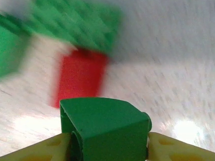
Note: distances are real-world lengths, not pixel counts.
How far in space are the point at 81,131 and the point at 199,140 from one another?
0.409 ft

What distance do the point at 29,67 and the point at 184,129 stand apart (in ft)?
0.451

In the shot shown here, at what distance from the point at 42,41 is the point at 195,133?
0.473ft

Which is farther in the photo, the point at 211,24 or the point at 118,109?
the point at 211,24

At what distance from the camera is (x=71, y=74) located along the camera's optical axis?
12.6 centimetres

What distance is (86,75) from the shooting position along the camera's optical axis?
0.125 m

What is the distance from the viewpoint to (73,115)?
0.084 metres

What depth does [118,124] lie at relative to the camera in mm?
79

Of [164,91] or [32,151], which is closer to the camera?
[32,151]

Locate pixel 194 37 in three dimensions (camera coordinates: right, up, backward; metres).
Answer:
(0.064, 0.032, -0.141)

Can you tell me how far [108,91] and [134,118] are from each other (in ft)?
0.253

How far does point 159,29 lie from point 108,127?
9.4 cm

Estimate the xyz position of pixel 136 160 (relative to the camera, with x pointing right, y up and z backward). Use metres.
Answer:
(0.013, -0.035, -0.086)

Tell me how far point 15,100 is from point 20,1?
3.27 inches

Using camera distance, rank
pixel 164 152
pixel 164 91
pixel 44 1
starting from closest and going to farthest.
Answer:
pixel 164 152 → pixel 44 1 → pixel 164 91

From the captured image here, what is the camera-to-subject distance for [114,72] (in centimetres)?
15.5

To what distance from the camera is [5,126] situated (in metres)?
0.179

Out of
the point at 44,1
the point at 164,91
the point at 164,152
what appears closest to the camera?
the point at 164,152

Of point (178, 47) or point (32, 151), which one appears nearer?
point (32, 151)

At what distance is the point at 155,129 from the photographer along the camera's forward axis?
0.163m

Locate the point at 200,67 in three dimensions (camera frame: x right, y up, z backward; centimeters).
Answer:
(7.0, 1.0, -14.6)

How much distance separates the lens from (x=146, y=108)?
0.522ft

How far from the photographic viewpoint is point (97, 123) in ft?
0.261
